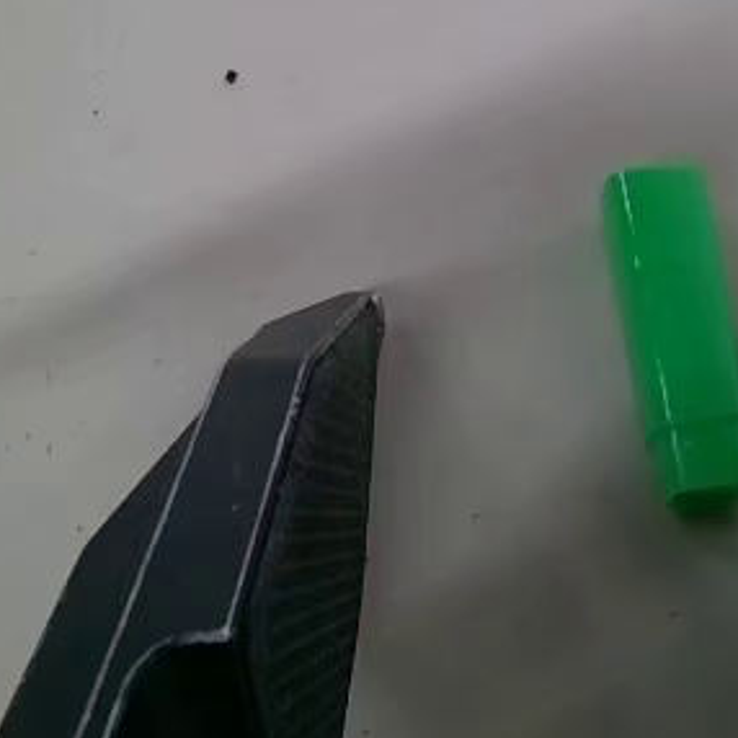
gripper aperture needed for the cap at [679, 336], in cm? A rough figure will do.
1 centimeter

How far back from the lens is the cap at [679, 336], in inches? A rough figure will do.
4 inches

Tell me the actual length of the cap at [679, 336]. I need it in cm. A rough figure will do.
4 centimeters

